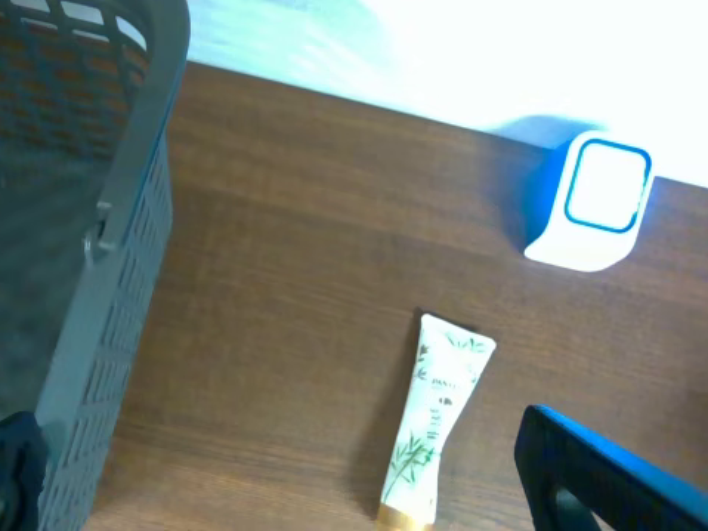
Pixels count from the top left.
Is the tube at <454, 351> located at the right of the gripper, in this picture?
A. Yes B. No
A
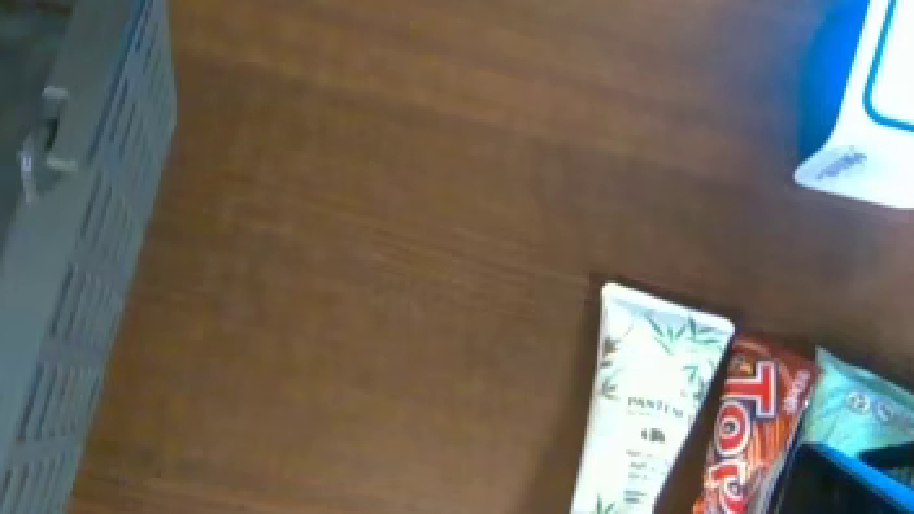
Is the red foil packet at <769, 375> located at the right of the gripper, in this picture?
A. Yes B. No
A
